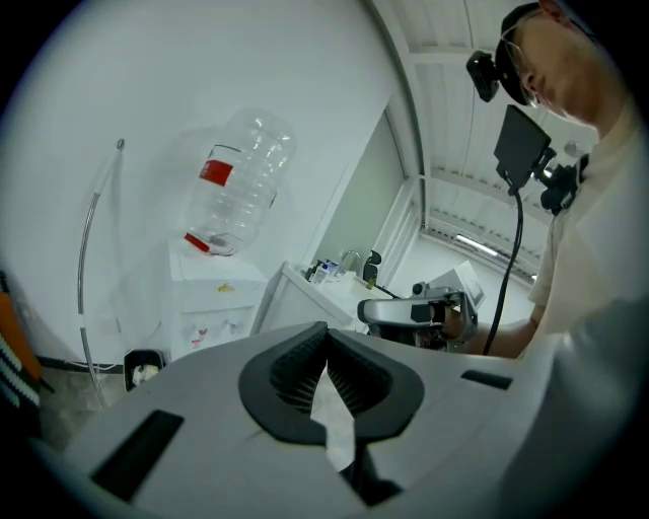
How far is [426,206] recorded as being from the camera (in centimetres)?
325.6

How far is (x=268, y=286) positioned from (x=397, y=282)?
469.9cm

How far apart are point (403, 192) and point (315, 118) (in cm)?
229.4

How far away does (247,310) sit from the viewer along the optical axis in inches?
19.71

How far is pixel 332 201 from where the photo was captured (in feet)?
3.299

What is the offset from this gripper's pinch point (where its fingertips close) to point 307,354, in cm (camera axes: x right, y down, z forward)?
(-1.9, 0.9, -2.3)

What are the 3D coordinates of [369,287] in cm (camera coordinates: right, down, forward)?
(44.2, 31.1, 147.8)

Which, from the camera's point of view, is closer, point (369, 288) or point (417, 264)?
point (369, 288)

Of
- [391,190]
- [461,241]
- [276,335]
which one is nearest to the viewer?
[276,335]

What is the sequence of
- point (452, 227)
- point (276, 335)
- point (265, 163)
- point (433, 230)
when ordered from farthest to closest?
point (433, 230) → point (452, 227) → point (265, 163) → point (276, 335)

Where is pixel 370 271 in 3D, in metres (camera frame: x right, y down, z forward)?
(0.610, 0.201, 2.008)

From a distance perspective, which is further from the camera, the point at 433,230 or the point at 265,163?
the point at 433,230

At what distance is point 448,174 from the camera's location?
2027mm

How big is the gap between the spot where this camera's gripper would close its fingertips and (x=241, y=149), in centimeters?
46.3

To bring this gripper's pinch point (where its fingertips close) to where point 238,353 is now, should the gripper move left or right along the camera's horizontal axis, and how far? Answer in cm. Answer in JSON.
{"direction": "left", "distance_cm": 5.3}

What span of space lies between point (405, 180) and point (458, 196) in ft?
4.311

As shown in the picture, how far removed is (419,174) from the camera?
2263mm

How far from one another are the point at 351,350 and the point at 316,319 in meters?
0.714

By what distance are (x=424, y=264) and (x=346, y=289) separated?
4673 millimetres

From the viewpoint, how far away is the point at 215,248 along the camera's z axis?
0.407m

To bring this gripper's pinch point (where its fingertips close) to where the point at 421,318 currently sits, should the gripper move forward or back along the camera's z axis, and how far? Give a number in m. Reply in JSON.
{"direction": "forward", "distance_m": 0.039}

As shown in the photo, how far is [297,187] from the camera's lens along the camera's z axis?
758 millimetres

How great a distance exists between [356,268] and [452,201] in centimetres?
283.4

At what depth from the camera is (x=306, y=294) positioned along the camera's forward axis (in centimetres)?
79.8

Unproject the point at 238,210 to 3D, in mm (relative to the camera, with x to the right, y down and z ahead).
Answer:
(-259, -138, 414)

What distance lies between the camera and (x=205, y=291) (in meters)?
0.338

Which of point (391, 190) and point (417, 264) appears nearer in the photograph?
point (391, 190)
